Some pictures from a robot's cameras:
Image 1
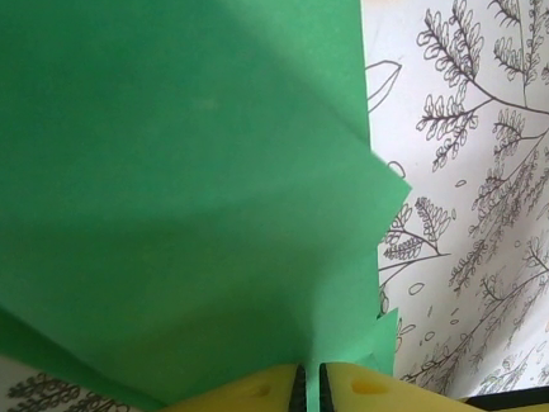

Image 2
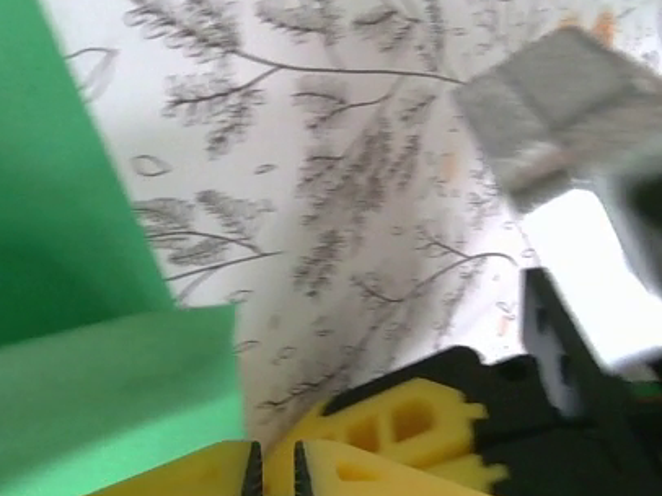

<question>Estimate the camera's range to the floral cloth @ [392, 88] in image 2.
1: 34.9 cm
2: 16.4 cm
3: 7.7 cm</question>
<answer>2</answer>
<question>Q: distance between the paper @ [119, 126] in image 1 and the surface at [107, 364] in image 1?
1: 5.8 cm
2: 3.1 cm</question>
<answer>2</answer>
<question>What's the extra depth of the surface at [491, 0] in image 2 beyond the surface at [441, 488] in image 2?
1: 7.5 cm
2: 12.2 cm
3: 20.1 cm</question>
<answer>2</answer>
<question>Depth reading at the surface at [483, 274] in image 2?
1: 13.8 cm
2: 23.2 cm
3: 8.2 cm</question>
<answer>2</answer>
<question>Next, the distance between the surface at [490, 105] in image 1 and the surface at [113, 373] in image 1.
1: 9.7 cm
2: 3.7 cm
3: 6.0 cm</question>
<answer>1</answer>
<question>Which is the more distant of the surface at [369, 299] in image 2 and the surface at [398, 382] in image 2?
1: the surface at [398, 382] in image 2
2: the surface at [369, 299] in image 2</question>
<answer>2</answer>
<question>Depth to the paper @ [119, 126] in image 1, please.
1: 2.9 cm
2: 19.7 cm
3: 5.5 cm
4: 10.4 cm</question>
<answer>3</answer>
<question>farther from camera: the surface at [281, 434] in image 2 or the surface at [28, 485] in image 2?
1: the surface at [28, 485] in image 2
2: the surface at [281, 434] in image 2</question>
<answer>2</answer>
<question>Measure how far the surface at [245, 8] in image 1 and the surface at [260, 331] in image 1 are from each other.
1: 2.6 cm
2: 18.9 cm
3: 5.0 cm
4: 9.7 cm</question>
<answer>3</answer>
